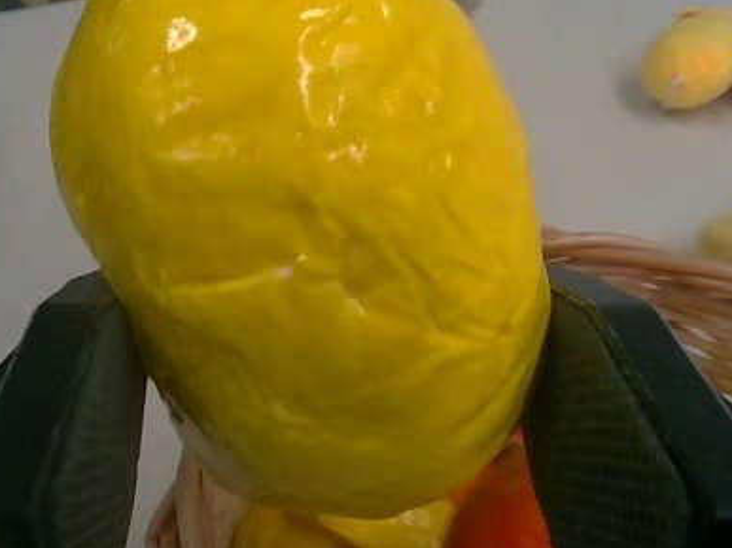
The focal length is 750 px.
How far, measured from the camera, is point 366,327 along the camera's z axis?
0.234ft

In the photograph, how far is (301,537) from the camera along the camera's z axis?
0.180 metres

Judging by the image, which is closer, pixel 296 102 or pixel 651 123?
pixel 296 102

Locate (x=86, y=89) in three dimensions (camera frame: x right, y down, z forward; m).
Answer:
(-0.028, -0.019, 0.072)

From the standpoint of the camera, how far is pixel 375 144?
0.227ft

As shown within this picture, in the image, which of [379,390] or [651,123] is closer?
[379,390]

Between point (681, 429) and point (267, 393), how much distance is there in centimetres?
3.7

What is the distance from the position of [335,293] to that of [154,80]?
2.7cm

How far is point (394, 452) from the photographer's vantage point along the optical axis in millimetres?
78

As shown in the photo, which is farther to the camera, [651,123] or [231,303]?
[651,123]

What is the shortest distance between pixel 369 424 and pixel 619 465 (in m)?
0.023

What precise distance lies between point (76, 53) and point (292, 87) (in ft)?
0.079

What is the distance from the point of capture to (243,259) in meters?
0.070

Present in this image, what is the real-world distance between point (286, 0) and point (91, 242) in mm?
32

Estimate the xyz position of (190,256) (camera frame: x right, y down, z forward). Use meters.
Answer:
(-0.017, -0.002, 0.070)

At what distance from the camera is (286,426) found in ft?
0.248

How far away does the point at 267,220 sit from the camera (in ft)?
0.226

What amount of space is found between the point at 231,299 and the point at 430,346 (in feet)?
0.065

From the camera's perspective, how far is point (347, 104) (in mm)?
69

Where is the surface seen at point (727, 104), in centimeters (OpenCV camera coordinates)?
(23.8, -11.3, 51.6)

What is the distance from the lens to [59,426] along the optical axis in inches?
2.40
